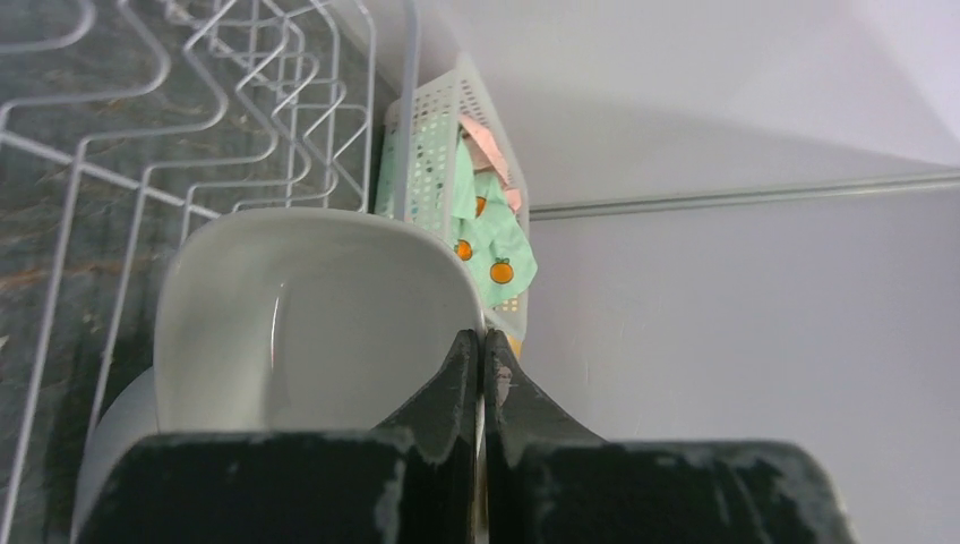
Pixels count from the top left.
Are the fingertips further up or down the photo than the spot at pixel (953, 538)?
Up

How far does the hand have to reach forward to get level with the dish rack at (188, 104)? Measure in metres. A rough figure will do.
About 0.20 m

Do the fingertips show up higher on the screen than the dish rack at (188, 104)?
No

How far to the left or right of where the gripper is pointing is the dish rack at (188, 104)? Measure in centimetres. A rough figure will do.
Left 19 cm

